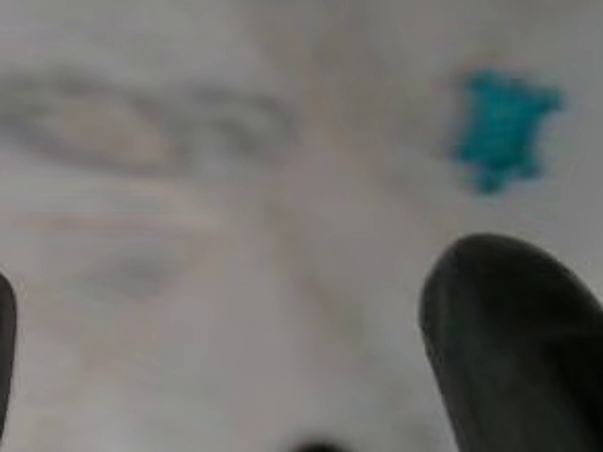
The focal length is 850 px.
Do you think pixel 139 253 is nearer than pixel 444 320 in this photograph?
No

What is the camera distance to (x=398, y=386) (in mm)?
667

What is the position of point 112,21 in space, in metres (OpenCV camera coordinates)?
(-0.159, -0.172, 0.717)

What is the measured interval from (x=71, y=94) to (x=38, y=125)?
38mm

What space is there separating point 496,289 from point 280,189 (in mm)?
587

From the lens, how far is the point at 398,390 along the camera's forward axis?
667 millimetres

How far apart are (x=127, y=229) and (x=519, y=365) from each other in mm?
611

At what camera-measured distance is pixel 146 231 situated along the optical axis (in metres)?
0.671

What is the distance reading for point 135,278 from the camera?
0.667 m

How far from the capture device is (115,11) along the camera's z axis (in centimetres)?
72.0

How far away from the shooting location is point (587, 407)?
0.072m

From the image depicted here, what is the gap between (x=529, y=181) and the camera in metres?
0.688

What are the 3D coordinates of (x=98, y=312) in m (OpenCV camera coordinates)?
(-0.160, 0.069, 0.665)

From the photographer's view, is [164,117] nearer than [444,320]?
No

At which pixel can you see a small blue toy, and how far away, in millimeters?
[504,129], 681 millimeters

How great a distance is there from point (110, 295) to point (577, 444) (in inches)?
24.42

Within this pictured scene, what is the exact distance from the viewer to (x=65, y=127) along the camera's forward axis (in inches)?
27.24
